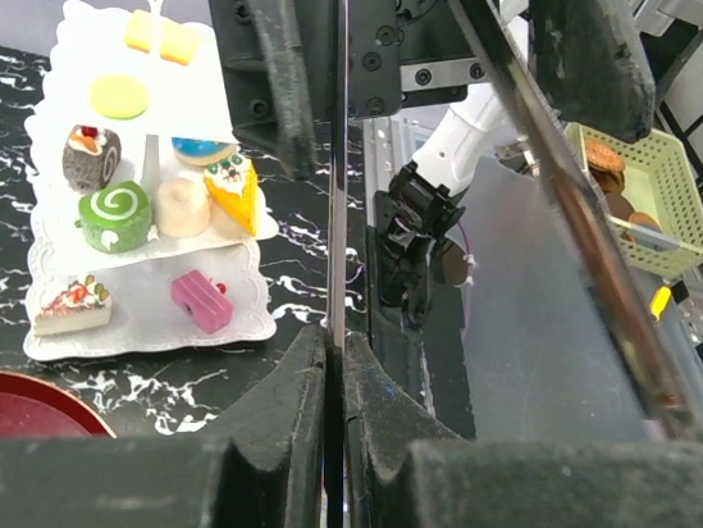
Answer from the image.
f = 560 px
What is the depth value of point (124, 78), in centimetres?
Estimated at 42.3 cm.
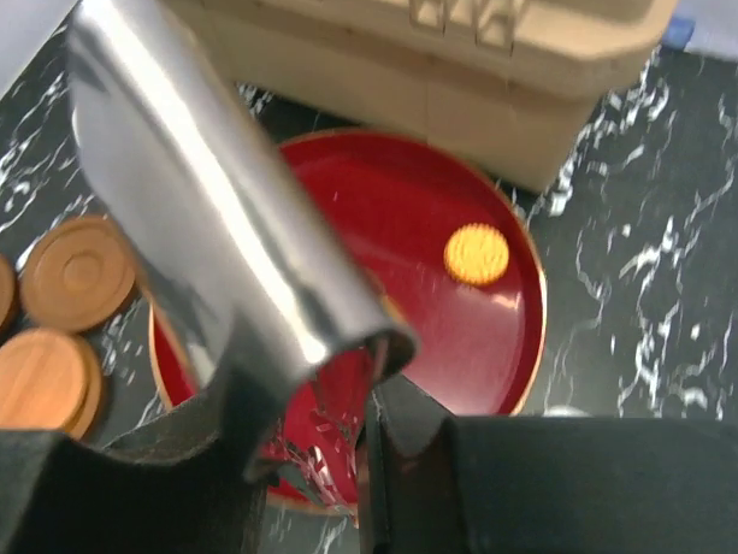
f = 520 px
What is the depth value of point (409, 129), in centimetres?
Estimated at 43.8 cm.
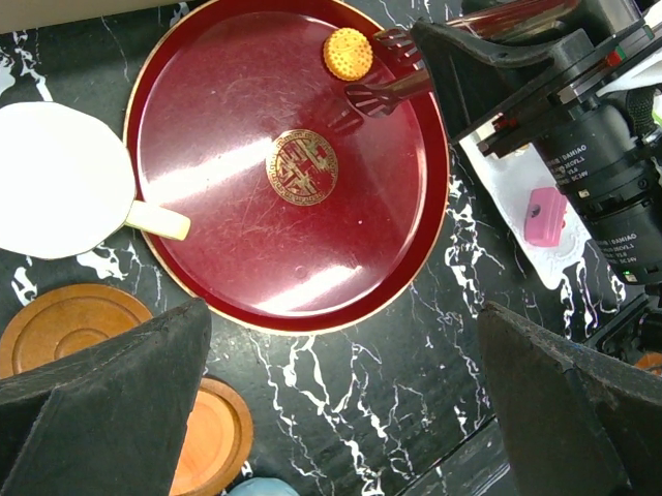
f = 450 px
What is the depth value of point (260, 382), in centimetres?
Estimated at 41.0 cm.
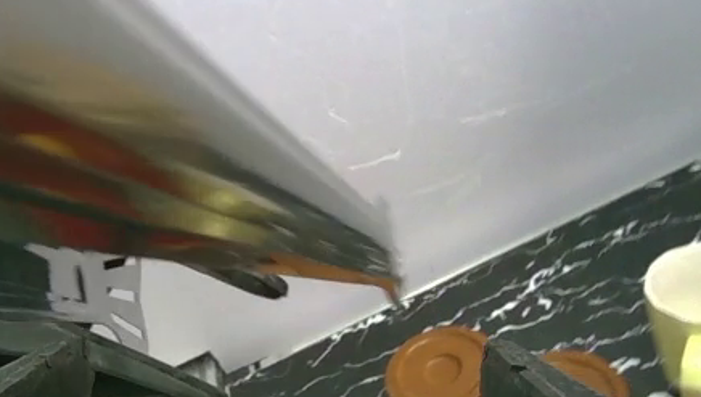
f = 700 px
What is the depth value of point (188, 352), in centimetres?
Estimated at 79.4 cm.
